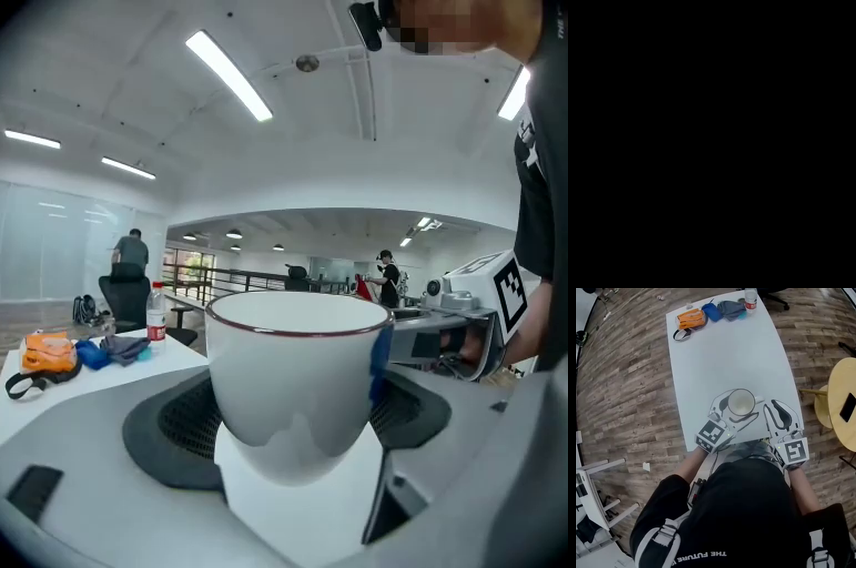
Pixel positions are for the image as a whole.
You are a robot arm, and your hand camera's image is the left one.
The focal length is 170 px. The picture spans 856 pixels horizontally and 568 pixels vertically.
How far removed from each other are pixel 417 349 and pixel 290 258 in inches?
226.02

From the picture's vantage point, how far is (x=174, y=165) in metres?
3.602

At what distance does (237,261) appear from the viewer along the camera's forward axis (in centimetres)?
633.2

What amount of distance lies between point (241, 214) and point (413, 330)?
3640 mm

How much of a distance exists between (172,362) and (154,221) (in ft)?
17.800

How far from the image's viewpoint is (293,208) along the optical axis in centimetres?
271.1

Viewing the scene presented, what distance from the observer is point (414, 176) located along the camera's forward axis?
181.0 centimetres

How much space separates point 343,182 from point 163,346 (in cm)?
290.8

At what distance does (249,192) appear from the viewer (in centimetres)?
313.5

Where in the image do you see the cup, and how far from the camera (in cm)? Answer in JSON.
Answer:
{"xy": [294, 373], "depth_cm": 4.5}

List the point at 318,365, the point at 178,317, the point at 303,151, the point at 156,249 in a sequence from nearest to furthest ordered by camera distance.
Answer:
1. the point at 318,365
2. the point at 178,317
3. the point at 303,151
4. the point at 156,249

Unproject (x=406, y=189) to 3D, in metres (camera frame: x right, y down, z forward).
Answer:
(1.769, -1.399, 1.887)

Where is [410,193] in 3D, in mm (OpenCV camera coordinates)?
(1819, -1322, 1863)

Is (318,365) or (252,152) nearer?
(318,365)

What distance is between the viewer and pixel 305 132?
2.516 metres

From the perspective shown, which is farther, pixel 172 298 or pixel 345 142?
pixel 172 298

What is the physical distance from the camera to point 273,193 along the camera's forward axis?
2.883m

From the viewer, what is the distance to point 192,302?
4.047 metres
